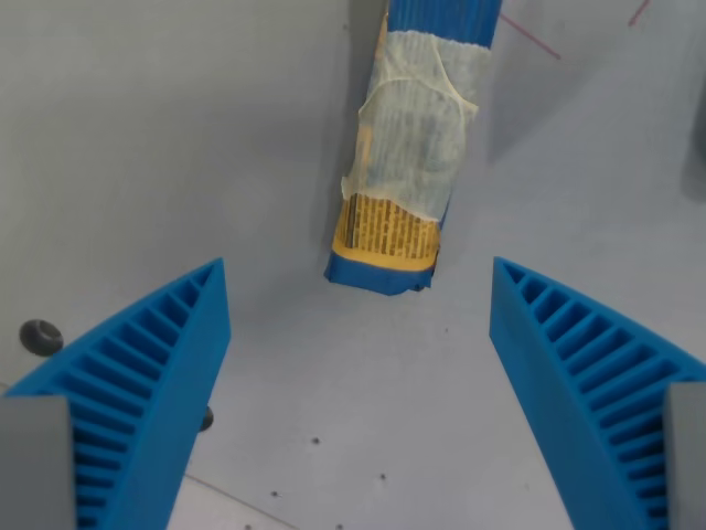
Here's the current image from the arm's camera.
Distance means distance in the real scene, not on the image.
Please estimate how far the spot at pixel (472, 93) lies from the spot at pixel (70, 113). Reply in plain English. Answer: Close to 14.0 cm.
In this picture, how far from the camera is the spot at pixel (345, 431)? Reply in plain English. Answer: 29.4 cm, roughly.
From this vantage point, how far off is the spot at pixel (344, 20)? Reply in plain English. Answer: I'd say 22.2 cm.
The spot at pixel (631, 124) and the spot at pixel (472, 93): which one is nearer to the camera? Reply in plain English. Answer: Closer: the spot at pixel (472, 93)
